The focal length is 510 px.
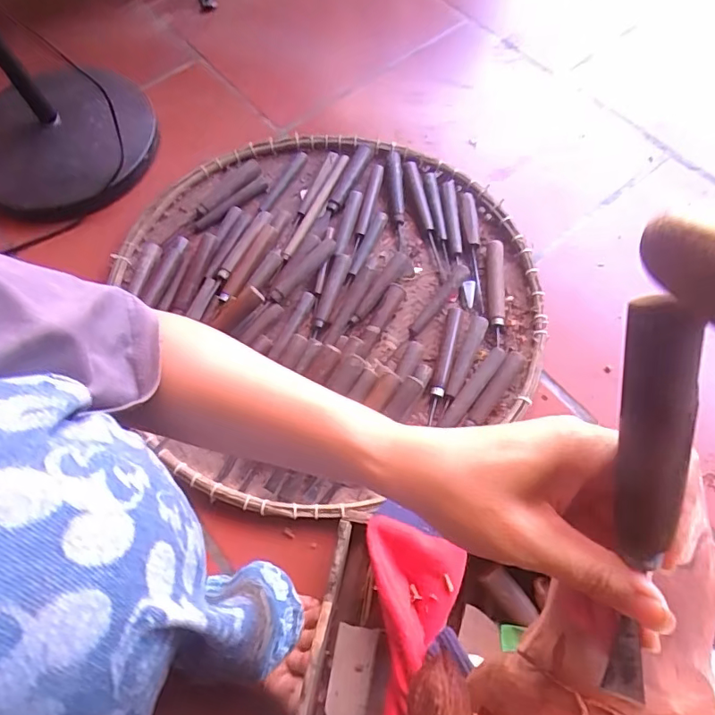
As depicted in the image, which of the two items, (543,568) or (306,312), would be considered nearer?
(543,568)

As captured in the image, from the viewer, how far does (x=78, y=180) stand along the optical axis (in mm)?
664

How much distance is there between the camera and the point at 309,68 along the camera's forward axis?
2.824ft

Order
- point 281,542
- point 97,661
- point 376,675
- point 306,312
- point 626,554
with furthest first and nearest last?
point 306,312 → point 281,542 → point 376,675 → point 626,554 → point 97,661

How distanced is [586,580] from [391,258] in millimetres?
501

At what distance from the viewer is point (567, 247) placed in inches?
25.74

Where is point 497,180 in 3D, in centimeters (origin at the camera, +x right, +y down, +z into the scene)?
(19.1, -24.1, 69.2)

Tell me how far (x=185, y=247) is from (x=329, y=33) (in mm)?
450

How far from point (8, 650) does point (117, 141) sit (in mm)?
681

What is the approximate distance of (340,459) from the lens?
249mm

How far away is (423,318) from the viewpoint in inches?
24.30

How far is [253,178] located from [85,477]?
61.4 centimetres

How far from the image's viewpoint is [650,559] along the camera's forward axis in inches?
7.59

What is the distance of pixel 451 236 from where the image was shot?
2.114 feet

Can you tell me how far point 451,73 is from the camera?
0.726 meters

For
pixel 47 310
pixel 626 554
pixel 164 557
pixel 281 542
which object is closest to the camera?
pixel 164 557

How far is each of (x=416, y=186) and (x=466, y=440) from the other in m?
0.513

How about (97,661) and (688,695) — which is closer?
(97,661)

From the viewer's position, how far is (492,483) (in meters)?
0.208

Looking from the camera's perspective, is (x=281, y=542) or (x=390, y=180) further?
(x=390, y=180)

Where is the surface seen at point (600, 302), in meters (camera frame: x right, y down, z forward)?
(0.306, -0.069, 0.641)

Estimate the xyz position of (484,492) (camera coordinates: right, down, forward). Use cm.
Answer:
(5.2, 5.5, 20.8)

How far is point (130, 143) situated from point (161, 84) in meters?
0.155
